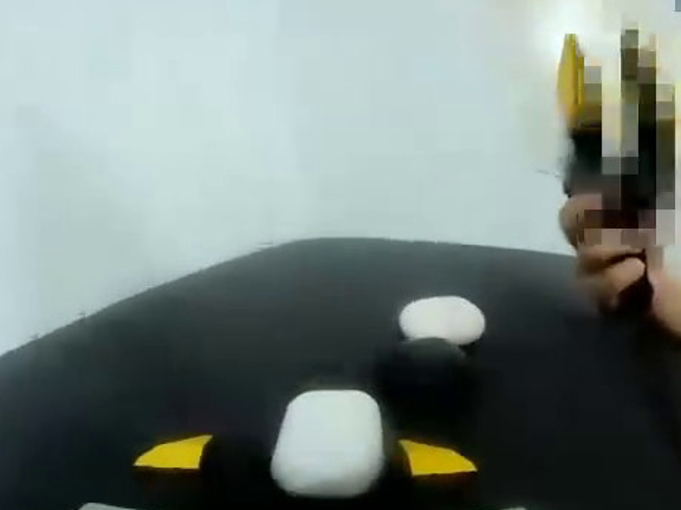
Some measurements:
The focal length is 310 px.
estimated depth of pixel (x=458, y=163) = 56.7 centimeters
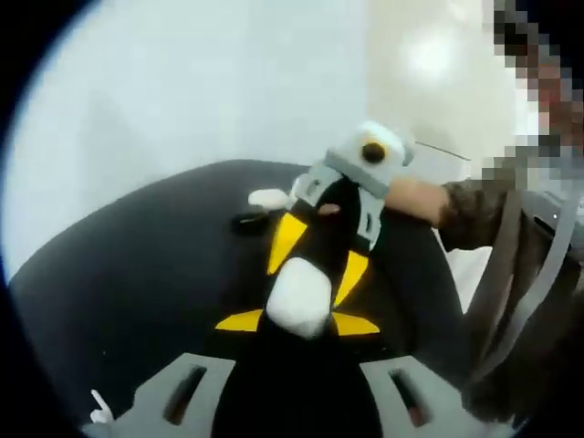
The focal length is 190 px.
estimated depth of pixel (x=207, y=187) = 40.3 centimeters
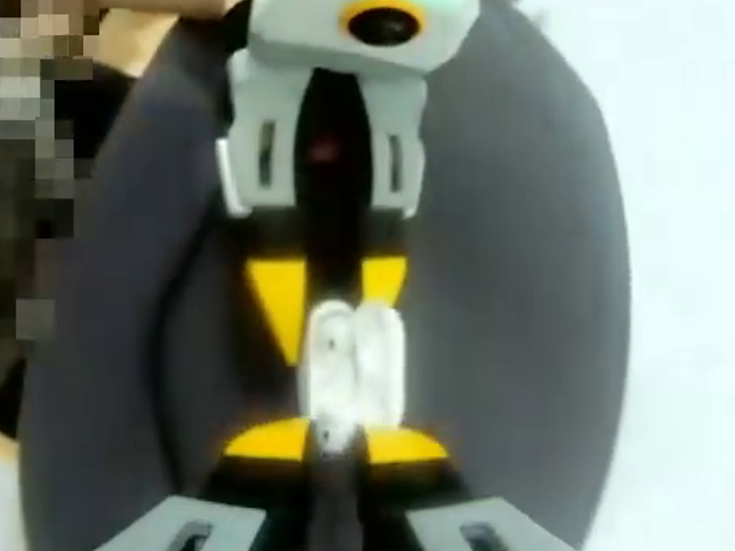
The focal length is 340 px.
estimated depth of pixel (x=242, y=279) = 15.4 centimeters
